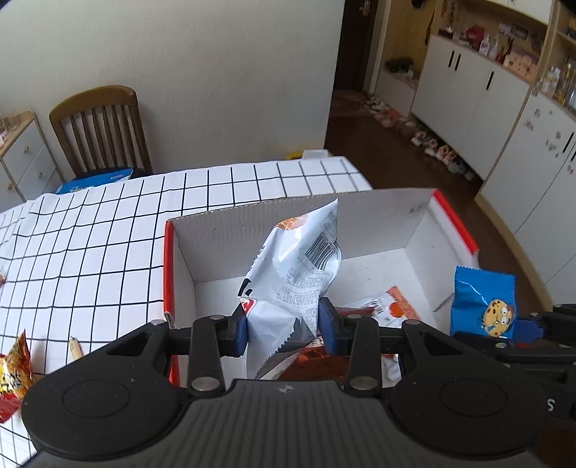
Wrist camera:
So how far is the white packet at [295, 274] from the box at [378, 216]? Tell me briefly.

Roughly 17.1 centimetres.

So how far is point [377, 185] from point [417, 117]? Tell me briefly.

Roughly 98.9 centimetres.

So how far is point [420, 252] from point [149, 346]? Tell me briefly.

Roughly 30.5 centimetres.

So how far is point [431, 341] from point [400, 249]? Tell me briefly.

Roughly 27.4 centimetres.

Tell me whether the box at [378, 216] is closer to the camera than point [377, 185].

Yep

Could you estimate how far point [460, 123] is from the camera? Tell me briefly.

Around 150.8 centimetres.

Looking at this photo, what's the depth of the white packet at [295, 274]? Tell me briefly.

Estimated at 13.6 centimetres.

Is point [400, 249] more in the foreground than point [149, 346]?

Nope

